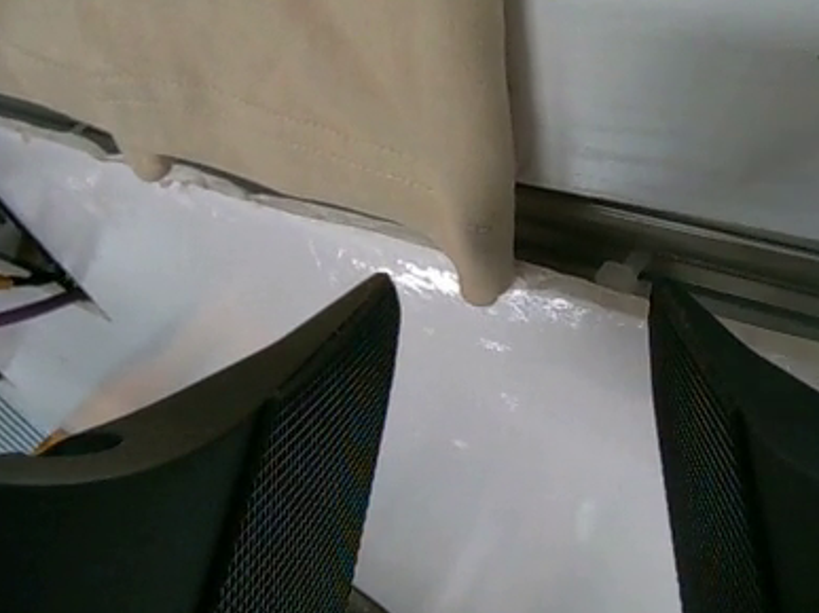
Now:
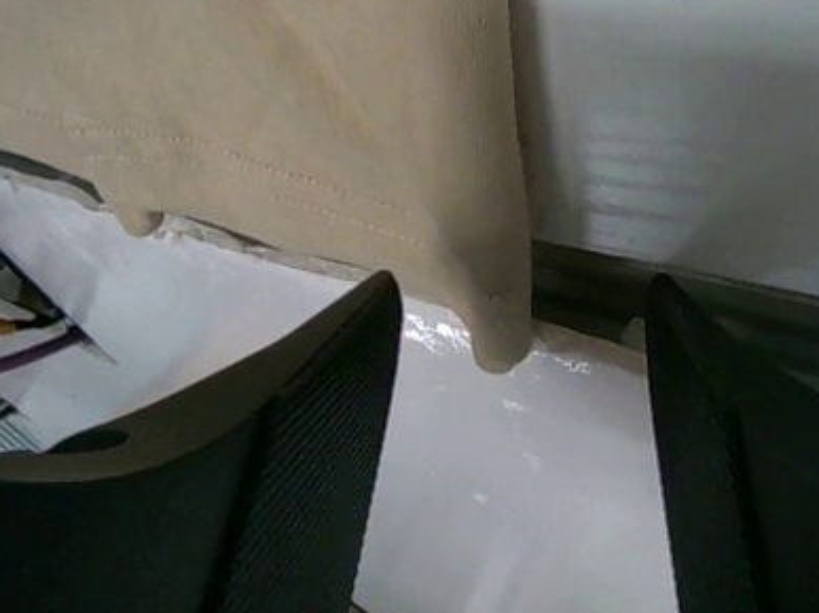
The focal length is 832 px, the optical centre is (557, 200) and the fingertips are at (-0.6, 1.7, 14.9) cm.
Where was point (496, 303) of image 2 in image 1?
[481, 234]
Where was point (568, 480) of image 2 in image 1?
[545, 422]
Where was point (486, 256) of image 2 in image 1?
[474, 194]
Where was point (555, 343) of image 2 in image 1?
[536, 282]
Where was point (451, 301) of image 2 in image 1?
[441, 241]
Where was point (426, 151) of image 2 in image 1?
[425, 98]
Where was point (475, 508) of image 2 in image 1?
[454, 454]
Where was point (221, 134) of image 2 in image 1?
[233, 81]
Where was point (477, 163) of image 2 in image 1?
[470, 112]
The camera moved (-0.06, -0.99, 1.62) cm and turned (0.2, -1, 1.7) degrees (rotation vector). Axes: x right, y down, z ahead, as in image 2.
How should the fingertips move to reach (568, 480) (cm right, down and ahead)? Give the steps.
In image 1: (545, 422)
Lens distortion: small
Corrected for the turn = (545, 422) rotated by (-0.2, 1, -1.7) degrees = (566, 425)
Disparity in y = 425 − 480 = -55 px
Pixels from centre = 425 − 200 = 225 px
Depth = (focal length × move down − pixels from centre × move ahead) / disparity = (832 × (-0.99) − 225 × 1.62) / (-55) = (-823.68 − 364.5) / (-55) = -1188.18 / (-55) = 21.6 cm
Right of the camera = (x − centre x) × depth / focal length = (568 − 557) × 21.6 / 832 = 0.3 cm
Down from the camera = (y − centre y) × depth / focal length = (480 − 200) × 21.6 / 832 = 7.3 cm
Offset = (right, down, depth) − fingertips = (0.3, 7.3, 21.6) − (-0.6, 1.7, 14.9) = (0.9, 5.6, 6.7) cm
If I closed now, would that point be between the fingertips? no
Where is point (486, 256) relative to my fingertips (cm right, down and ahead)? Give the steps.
In image 1: (474, 194)
Lens distortion: small
Corrected for the turn = (474, 194) rotated by (-0.2, 1, -1.7) degrees = (489, 199)
Disparity in y = 199 − 256 = -57 px
Pixels from centre = 199 − 200 = -1 px
Depth = (focal length × move down − pixels from centre × move ahead) / disparity = (832 × (-0.99) − (-1) × 1.62) / (-57) = (-823.68 − (-1.62)) / (-57) = -822.06 / (-57) = 14.4 cm
Right of the camera = (x − centre x) × depth / focal length = (486 − 557) × 14.4 / 832 = -1.2 cm
Down from the camera = (y − centre y) × depth / focal length = (256 − 200) × 14.4 / 832 = 1.0 cm
Offset = (right, down, depth) − fingertips = (-1.2, 1.0, 14.4) − (-0.6, 1.7, 14.9) = (-0.6, -0.7, -0.5) cm
If I closed now, would that point be between the fingertips? yes
